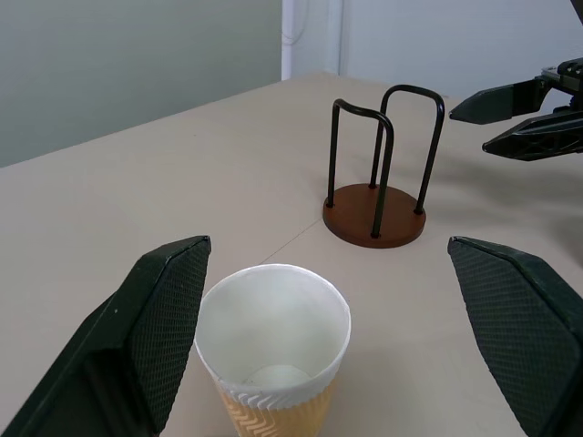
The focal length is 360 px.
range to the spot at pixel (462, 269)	9.8 centimetres
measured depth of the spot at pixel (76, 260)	33.0 centimetres
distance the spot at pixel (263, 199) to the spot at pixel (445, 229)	19.1 centimetres
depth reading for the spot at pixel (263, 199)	40.0 centimetres
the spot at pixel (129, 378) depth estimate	6.1 centimetres
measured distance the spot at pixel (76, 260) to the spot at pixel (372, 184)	30.5 centimetres
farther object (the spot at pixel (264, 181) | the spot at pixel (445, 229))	the spot at pixel (264, 181)
